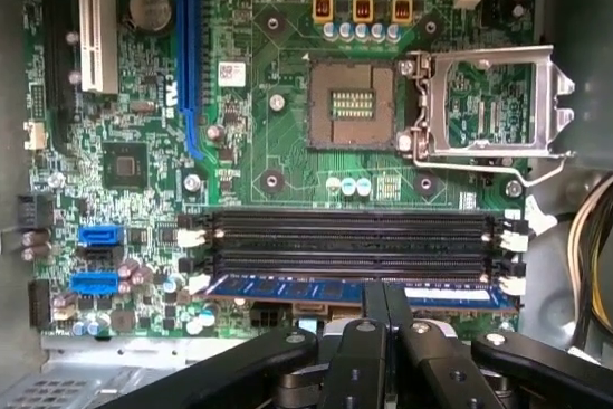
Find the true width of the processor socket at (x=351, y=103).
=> Approx. 4.1 centimetres
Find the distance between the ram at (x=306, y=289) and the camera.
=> Approx. 20.1 centimetres
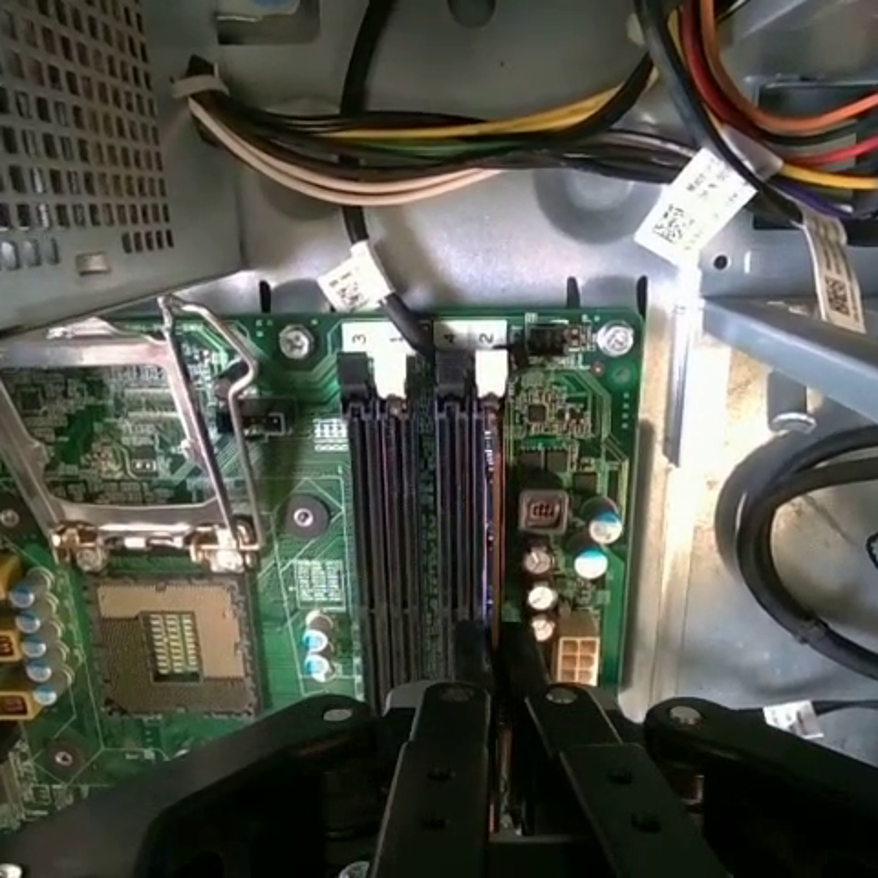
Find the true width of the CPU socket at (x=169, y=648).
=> Approx. 4.0 centimetres
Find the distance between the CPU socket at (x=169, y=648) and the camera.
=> Approx. 19.1 centimetres
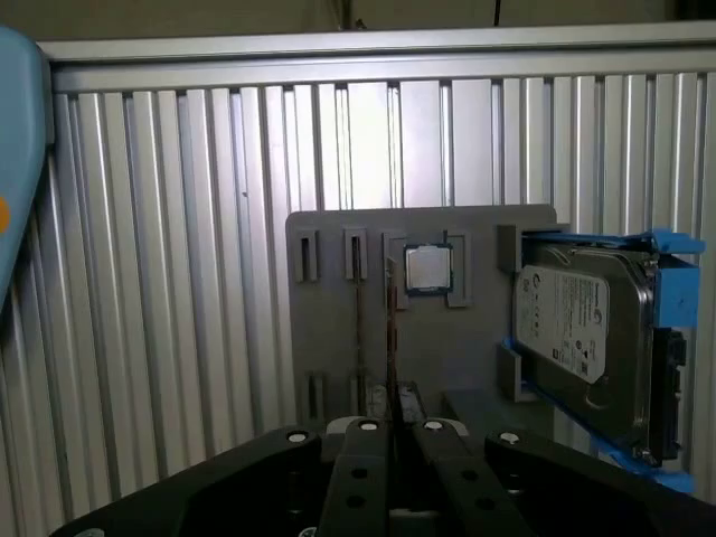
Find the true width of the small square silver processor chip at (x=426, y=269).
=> Approx. 3.6 centimetres
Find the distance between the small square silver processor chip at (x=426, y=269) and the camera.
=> Approx. 32.5 centimetres
